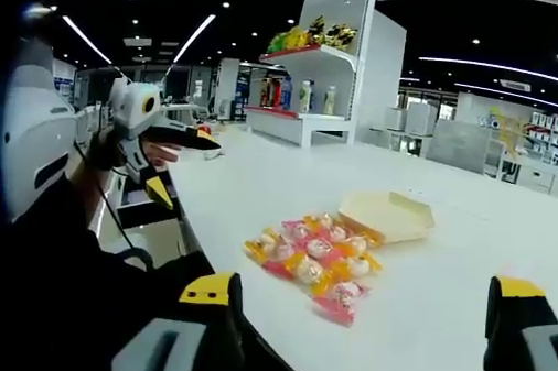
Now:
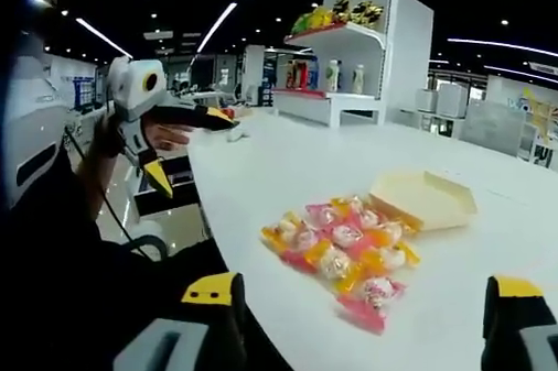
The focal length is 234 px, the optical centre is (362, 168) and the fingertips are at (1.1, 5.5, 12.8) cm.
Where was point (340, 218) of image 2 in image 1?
[312, 233]
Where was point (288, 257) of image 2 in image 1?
[269, 265]
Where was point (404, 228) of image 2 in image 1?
[368, 241]
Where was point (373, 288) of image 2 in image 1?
[343, 290]
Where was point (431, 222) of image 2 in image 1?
[393, 236]
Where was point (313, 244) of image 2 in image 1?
[291, 255]
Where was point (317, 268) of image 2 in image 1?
[294, 274]
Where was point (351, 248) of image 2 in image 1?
[323, 258]
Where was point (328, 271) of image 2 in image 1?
[304, 277]
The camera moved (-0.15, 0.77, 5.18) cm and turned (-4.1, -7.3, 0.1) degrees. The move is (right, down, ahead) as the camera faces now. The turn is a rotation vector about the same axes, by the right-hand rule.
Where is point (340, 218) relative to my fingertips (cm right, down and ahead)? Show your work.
In image 1: (312, 233)
Lens distortion: small
Corrected for the turn = (312, 233) rotated by (4.1, 7.3, -0.1) degrees = (343, 214)
Disparity in y = 214 - 218 = -4 px, too small to triangulate
Estimated depth: about 34.0 cm
Right of the camera: about -3.2 cm
Down from the camera: about 7.5 cm
Offset = (right, down, depth) - fingertips = (-3.2, 7.5, 34.0) - (1.1, 5.5, 12.8) = (-4.3, 2.0, 21.2) cm
Would closing now pinch that exact spot? no
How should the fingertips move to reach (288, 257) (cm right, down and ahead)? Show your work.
In image 1: (269, 265)
Lens distortion: too large to triangulate
Estimated depth: about 26.0 cm
Right of the camera: about -9.0 cm
Down from the camera: about 10.9 cm
Offset = (right, down, depth) - fingertips = (-9.0, 10.9, 26.0) - (1.1, 5.5, 12.8) = (-10.1, 5.4, 13.2) cm
Would closing now pinch that exact spot? no
